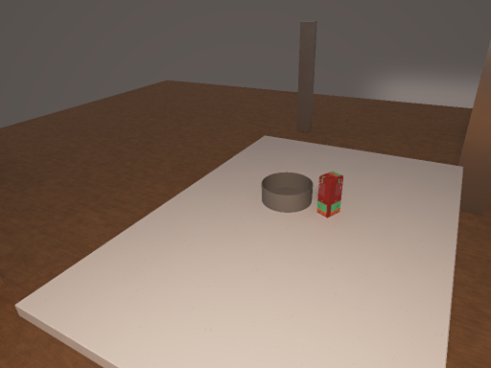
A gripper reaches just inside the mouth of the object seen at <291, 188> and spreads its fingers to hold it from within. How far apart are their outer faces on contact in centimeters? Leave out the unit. 13
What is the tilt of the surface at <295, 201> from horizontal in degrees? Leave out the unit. 89
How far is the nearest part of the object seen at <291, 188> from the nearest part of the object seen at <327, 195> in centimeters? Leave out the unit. 3
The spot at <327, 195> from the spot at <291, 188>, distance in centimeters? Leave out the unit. 18
